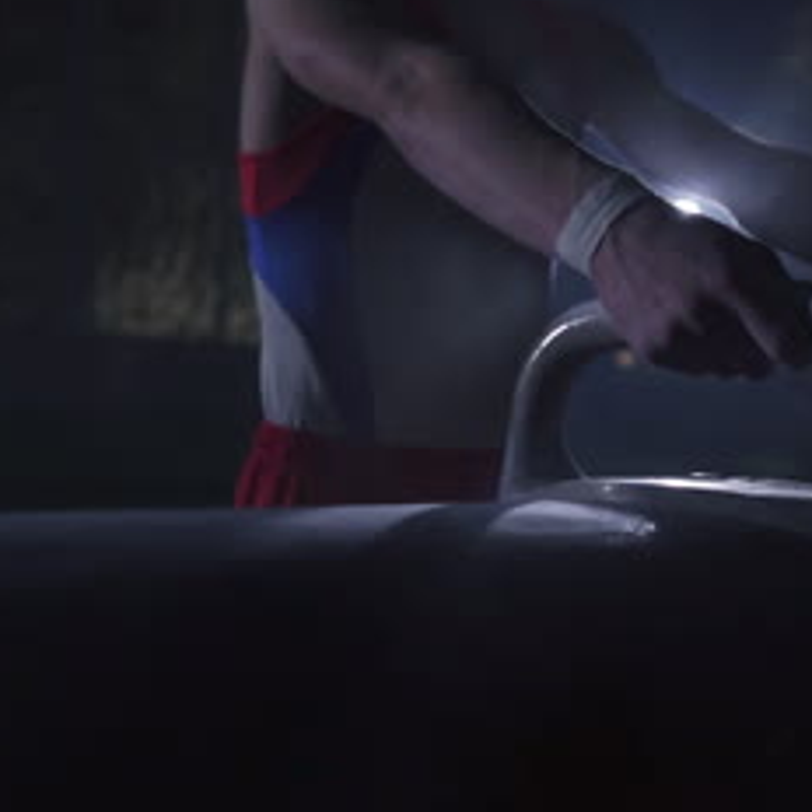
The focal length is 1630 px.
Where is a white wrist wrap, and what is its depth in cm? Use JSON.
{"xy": [596, 218], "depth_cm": 114.4}
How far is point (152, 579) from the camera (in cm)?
85.7
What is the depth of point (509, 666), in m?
0.95
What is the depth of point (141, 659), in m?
0.84
